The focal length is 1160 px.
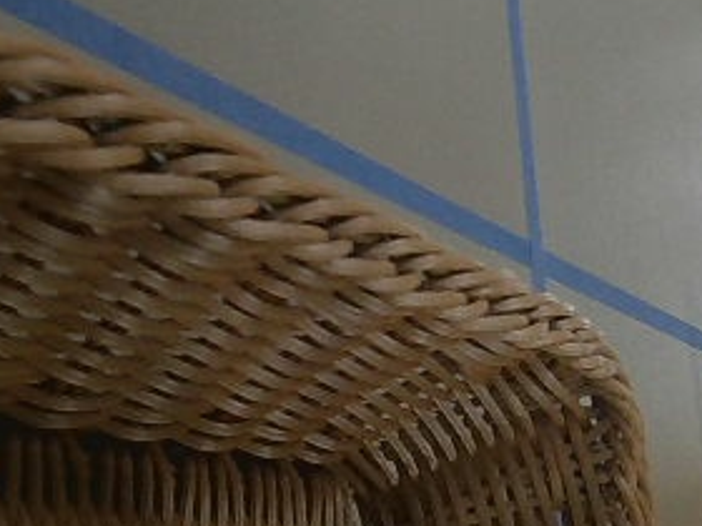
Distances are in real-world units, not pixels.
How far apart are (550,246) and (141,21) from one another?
0.21 meters

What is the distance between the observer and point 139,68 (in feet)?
0.88

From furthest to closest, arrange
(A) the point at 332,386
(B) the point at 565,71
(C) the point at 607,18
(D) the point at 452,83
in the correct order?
1. (C) the point at 607,18
2. (B) the point at 565,71
3. (D) the point at 452,83
4. (A) the point at 332,386

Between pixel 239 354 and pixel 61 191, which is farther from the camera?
pixel 239 354

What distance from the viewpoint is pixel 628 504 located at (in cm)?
27.3

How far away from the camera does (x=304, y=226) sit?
191 mm

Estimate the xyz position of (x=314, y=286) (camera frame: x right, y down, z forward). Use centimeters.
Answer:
(-0.6, 0.4, 20.5)

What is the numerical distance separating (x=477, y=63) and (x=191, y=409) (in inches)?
9.02

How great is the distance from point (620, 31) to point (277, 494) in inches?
14.38

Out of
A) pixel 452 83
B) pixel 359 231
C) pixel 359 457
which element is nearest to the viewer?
pixel 359 231

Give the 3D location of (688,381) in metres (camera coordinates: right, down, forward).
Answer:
(0.152, 0.054, 0.533)

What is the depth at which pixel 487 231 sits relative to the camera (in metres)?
0.40

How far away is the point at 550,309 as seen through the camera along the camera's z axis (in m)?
0.26

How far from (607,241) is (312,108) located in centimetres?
20.3

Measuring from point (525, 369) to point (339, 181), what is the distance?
0.291 feet

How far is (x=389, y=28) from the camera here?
1.213 ft

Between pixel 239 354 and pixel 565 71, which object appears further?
pixel 565 71

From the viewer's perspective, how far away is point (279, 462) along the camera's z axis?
261 millimetres

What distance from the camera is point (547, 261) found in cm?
43.3

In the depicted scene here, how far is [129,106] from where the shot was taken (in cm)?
16.2

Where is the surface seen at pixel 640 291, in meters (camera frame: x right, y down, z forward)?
(0.125, 0.013, 0.508)

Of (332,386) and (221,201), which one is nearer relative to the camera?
(221,201)
